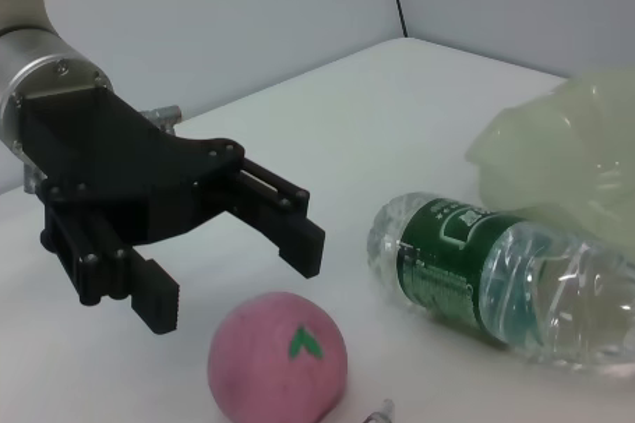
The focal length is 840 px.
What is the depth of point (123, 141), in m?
0.36
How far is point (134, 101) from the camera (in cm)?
86.7
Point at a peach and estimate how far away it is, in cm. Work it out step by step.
Position in the image: (279, 363)
Edge pixels: (226, 416), (327, 315)
Apparent size = √((327 − 226)² + (416 − 315)²) = 143 px
Real size ≈ 6.7 cm
Distance from the camera = focal length × real size / apparent size = 840 × 6.7 / 143 = 39.4 cm
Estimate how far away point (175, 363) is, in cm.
49.1
